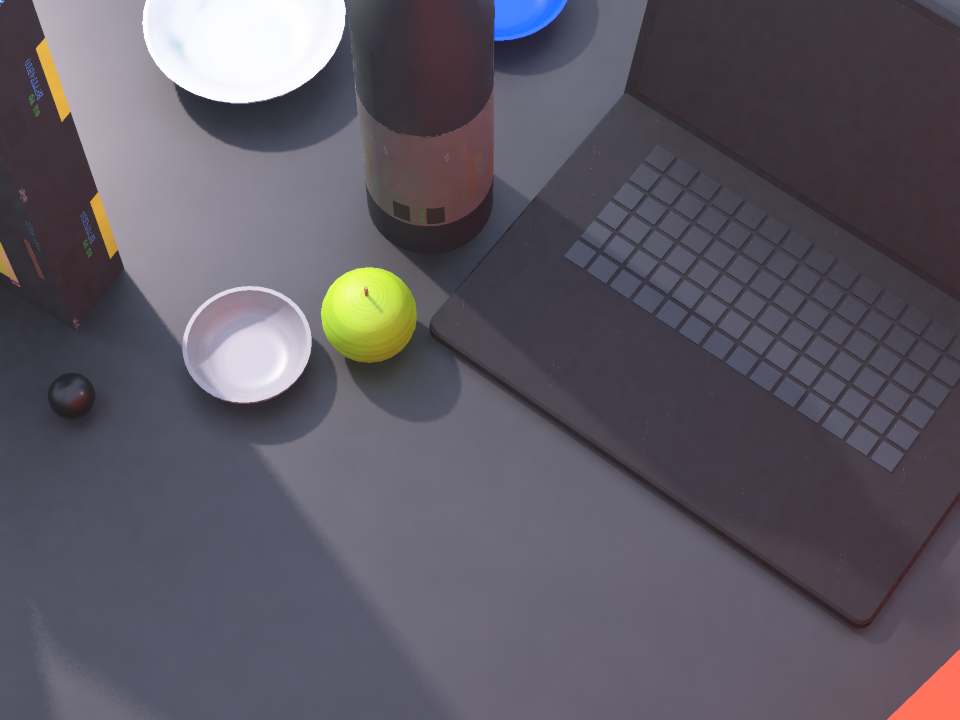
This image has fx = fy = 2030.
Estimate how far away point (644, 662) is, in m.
1.277
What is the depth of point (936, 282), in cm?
137.3
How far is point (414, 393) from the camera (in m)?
1.356
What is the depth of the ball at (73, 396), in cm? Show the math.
True size ≈ 3.0 cm
Opposite edges: (48, 396), (95, 396)
Apparent size = 95 − 48 = 47 px
Depth = focal length × true size ÷ apparent size = 2030 × 3.0 ÷ 47 = 129.6 cm
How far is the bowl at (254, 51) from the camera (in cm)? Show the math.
True size ≈ 13.1 cm
Opposite edges: (149, 51), (334, 51)
Apparent size = 334 − 149 = 185 px
Depth = focal length × true size ÷ apparent size = 2030 × 13.1 ÷ 185 = 143.7 cm
